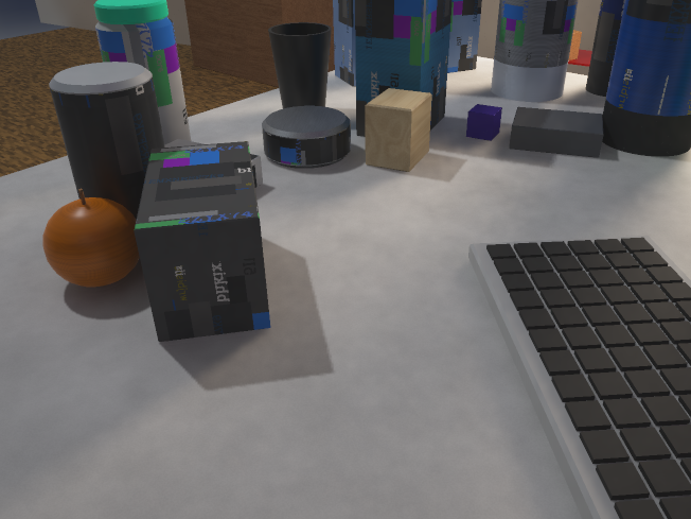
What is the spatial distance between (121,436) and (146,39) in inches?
14.75

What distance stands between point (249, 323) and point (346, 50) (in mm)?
528

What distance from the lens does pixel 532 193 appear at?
539 mm

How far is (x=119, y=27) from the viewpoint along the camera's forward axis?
1.804 feet

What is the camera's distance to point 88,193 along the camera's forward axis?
1.460ft

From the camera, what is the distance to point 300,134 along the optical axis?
22.63 inches

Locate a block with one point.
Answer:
(397,128)

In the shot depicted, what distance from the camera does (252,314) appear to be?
378mm

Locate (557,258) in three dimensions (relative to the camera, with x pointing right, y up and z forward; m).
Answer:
(0.141, 0.001, 0.416)

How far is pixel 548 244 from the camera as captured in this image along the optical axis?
1.417 feet

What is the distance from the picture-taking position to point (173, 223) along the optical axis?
34.2 centimetres

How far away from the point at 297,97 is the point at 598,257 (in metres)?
0.40

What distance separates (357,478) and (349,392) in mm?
56

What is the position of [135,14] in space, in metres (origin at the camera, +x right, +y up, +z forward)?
(-0.180, 0.209, 0.546)

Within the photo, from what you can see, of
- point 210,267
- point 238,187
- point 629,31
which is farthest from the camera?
point 629,31

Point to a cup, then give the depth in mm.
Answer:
[301, 62], 670 mm

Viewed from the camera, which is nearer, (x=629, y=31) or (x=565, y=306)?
(x=565, y=306)

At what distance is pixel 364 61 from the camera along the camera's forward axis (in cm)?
62.0
